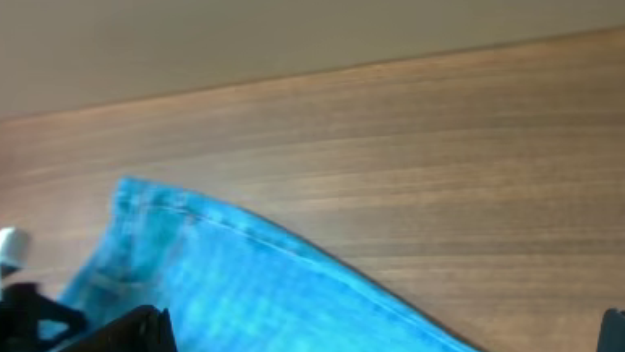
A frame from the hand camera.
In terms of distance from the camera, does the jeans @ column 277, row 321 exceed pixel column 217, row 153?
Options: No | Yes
No

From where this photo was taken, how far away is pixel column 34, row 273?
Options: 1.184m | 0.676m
0.676m

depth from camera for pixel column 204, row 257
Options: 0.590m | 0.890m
0.590m

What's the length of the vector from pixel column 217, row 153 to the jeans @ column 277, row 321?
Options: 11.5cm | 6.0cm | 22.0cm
22.0cm

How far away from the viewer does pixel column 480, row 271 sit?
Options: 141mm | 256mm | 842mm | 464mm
464mm

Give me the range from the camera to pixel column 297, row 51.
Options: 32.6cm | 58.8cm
58.8cm

